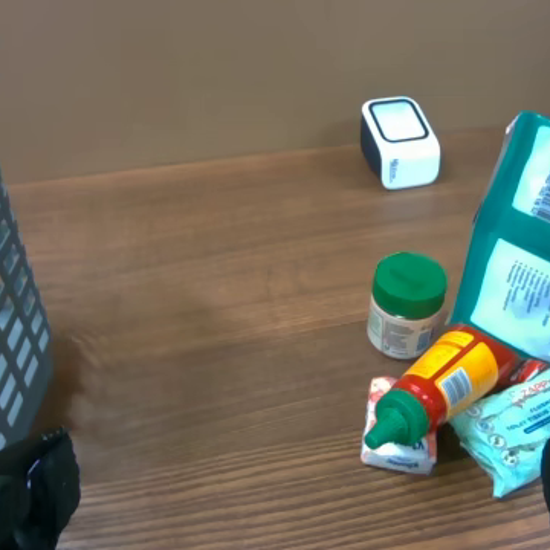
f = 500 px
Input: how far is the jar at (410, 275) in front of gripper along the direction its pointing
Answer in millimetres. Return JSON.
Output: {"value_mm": 332}
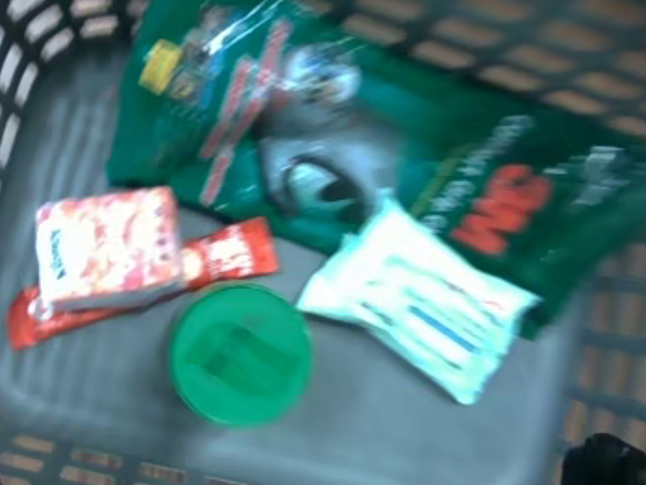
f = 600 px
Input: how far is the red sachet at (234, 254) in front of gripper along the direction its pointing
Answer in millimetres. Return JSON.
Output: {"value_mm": 238}
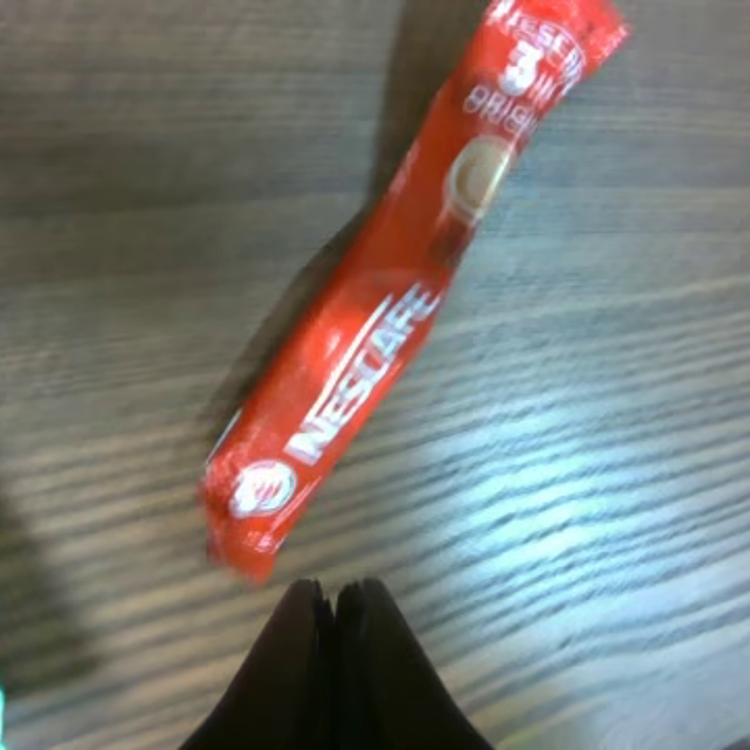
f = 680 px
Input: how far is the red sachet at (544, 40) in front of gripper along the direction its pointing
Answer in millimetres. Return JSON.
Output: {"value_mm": 82}
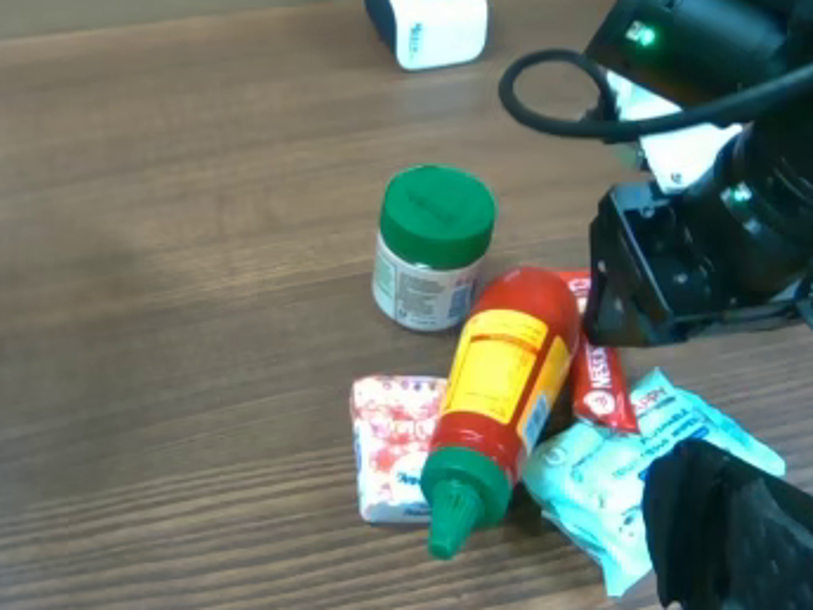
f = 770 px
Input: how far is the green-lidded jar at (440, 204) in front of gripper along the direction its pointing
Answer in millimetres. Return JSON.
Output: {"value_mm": 331}
